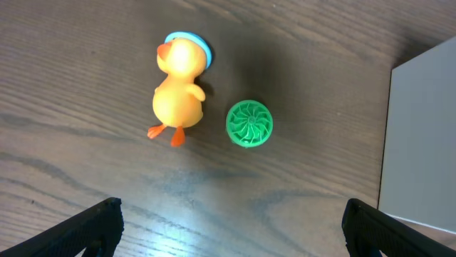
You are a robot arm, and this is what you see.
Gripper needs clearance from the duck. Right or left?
Right.

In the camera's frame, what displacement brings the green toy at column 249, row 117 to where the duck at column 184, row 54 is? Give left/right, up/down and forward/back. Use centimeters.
6.8 centimeters left / 6.3 centimeters up / 1.4 centimeters back.

